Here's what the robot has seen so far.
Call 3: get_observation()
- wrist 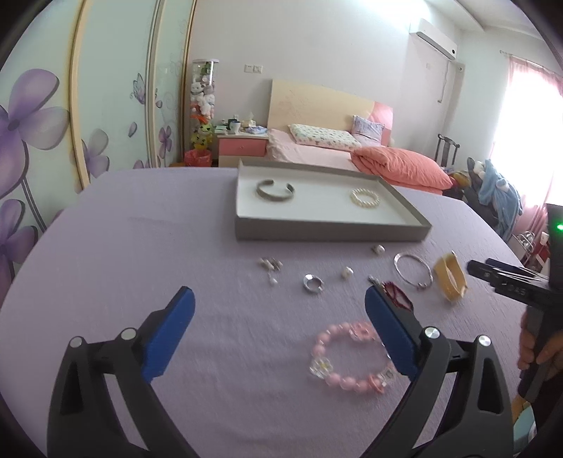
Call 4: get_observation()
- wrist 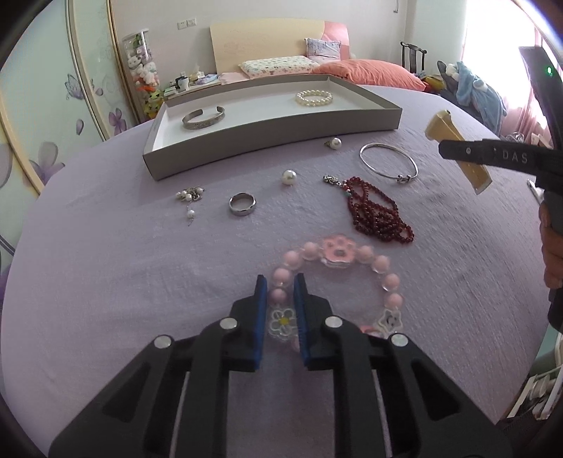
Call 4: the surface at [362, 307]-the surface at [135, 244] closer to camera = surface at [362, 307]
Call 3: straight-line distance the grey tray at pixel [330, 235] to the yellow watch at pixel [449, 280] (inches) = 7
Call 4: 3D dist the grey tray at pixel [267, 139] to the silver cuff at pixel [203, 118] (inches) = 6
